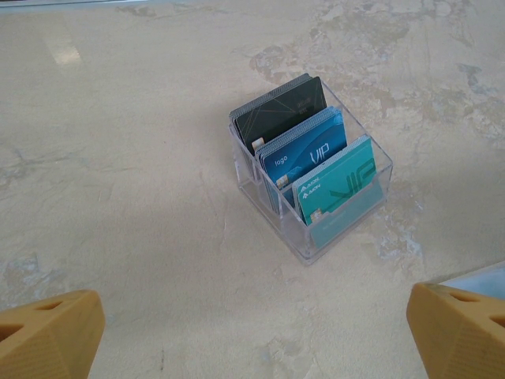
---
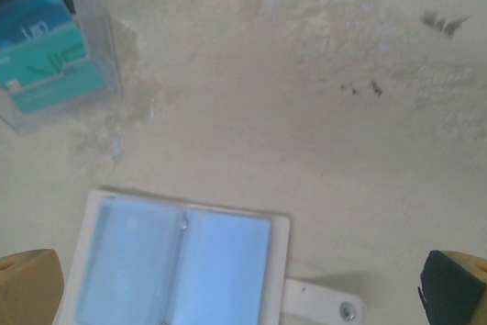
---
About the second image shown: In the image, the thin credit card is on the left.
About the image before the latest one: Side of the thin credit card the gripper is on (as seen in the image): left
